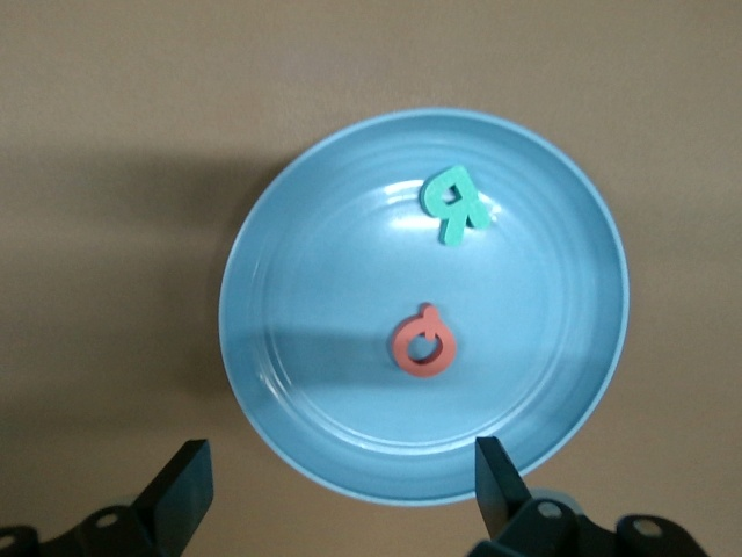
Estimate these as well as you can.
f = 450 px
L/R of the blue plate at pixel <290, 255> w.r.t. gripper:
Left
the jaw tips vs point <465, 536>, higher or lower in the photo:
Higher
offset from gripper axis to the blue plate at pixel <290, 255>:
Left by 29mm, up by 65mm
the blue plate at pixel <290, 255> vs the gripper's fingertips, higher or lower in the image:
Higher
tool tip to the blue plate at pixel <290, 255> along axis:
61mm
